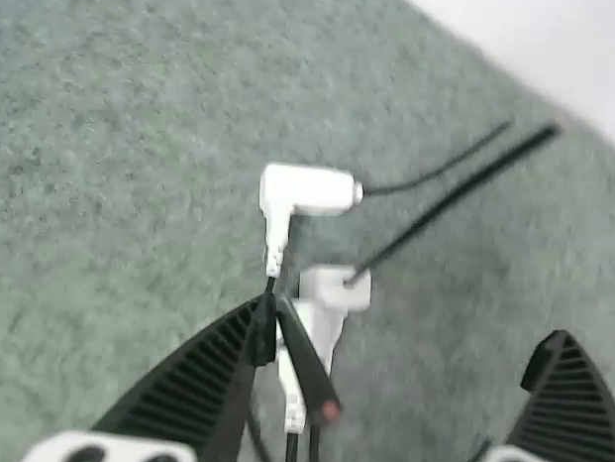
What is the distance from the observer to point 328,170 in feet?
0.88

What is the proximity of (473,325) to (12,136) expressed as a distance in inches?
11.16

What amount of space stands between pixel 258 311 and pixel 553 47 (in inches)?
11.92

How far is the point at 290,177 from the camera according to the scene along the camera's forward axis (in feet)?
0.77

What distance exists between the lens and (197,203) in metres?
0.25

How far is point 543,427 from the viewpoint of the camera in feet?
0.26

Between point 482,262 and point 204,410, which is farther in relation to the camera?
point 482,262

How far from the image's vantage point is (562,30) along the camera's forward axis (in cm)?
30.1

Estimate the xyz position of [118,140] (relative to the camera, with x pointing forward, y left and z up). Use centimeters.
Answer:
(24.8, 10.4, 5.0)

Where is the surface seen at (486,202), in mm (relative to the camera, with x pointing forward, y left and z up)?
(286, -115, 18)

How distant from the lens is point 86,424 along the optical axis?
0.23 meters

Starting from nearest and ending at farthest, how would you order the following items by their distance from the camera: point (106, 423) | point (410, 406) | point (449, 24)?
1. point (106, 423)
2. point (410, 406)
3. point (449, 24)

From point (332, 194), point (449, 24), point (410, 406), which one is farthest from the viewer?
point (449, 24)

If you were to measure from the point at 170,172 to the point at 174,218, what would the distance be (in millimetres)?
26

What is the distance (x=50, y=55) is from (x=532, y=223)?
1.002ft

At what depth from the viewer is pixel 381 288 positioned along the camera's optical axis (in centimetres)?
26.7

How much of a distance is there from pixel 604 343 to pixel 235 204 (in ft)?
0.83

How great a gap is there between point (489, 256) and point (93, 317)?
23.4cm

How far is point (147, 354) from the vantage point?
0.788 feet

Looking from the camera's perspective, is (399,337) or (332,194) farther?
(399,337)

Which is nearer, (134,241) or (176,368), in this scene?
(176,368)

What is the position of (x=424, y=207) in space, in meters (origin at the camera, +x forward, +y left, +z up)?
(0.278, -0.073, 0.015)

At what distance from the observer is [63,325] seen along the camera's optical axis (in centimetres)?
23.5
